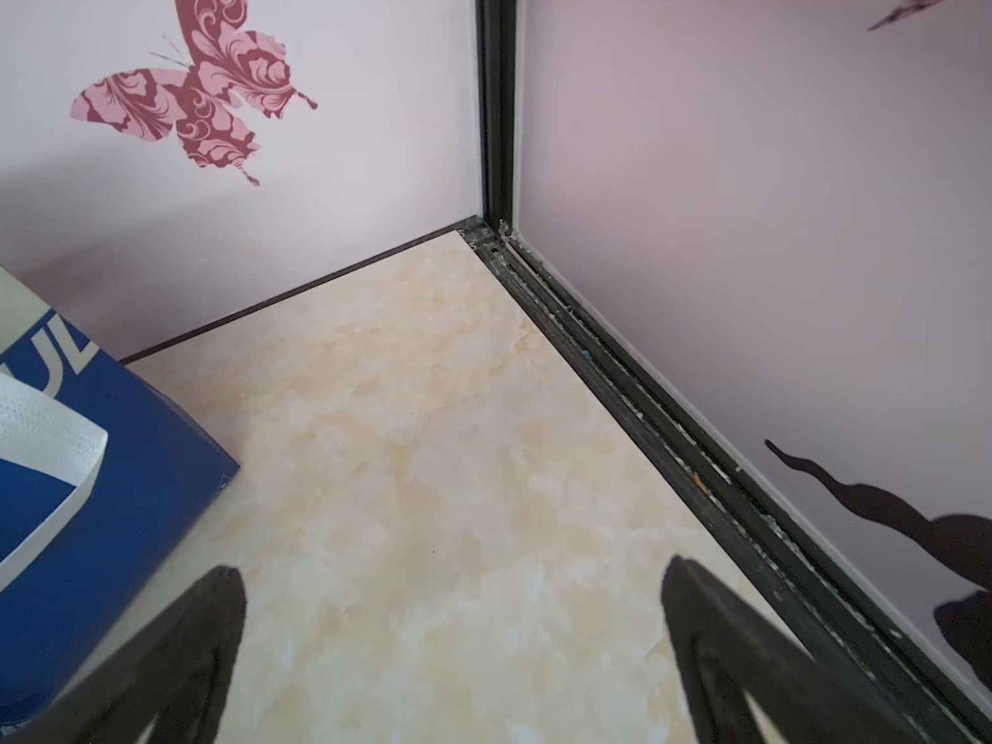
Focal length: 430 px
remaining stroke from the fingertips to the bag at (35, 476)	9 cm
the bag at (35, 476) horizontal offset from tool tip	19 cm left
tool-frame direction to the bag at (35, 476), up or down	down
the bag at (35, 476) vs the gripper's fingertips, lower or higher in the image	higher
